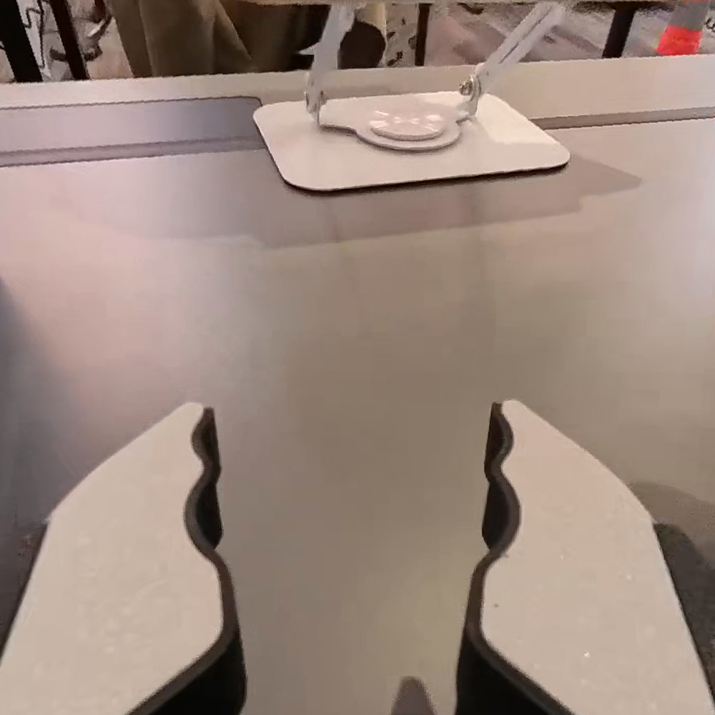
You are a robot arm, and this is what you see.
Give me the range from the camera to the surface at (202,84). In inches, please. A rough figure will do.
It's 23 inches away.
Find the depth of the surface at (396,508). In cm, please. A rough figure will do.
I'd say 22 centimetres.
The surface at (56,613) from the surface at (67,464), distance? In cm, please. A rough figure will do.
Estimated: 18 centimetres.
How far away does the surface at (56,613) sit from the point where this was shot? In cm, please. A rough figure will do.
Close to 7 centimetres.
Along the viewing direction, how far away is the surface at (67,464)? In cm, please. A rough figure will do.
Roughly 23 centimetres.
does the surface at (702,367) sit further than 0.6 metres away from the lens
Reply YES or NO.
NO
